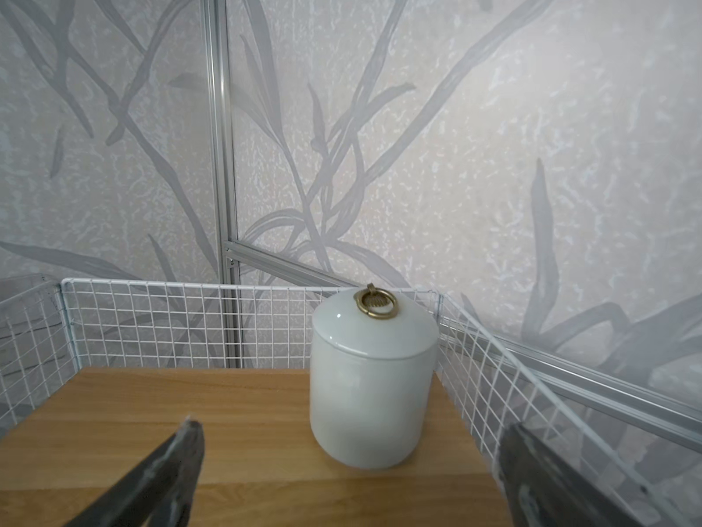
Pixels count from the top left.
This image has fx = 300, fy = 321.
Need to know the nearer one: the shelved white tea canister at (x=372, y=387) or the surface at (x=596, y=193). The shelved white tea canister at (x=372, y=387)
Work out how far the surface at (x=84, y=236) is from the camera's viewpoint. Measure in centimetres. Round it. 48 centimetres
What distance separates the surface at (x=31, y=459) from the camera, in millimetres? 162 millimetres
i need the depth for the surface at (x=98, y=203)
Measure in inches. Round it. 19 inches
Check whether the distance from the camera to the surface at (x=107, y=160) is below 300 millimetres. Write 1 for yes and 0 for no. 0
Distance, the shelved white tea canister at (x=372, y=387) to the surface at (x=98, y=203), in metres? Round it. 0.56 metres
